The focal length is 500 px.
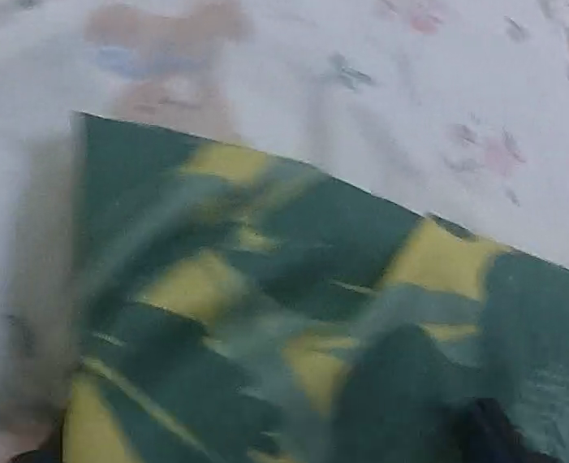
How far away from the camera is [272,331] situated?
0.107 m

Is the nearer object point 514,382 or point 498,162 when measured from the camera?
point 514,382

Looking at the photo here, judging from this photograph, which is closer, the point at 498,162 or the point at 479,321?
the point at 479,321

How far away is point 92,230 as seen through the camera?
106 millimetres

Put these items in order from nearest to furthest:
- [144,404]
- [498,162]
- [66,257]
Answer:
[144,404]
[66,257]
[498,162]

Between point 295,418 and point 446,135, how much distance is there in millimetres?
130

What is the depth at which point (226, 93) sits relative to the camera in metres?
0.149

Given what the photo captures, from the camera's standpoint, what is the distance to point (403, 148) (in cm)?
17.3

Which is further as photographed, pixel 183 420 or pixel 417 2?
pixel 417 2

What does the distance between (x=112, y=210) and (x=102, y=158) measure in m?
0.015

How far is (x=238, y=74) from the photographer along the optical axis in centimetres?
15.2

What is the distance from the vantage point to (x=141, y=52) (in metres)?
0.140

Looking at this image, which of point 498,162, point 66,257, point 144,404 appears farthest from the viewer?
point 498,162

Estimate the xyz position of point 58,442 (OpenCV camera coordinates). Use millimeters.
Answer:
(-48, 44, 91)

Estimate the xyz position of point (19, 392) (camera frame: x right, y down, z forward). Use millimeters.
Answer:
(-64, 38, 105)

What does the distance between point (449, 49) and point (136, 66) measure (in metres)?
0.137

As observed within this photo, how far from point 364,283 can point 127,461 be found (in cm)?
6.7

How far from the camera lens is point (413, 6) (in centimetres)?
20.3

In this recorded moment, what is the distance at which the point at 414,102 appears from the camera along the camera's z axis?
7.19 inches

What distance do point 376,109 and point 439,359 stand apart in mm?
96

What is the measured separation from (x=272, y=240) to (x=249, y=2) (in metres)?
0.097

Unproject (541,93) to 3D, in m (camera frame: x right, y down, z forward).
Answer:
(0.133, -0.074, 0.228)

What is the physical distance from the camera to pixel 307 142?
0.512 feet
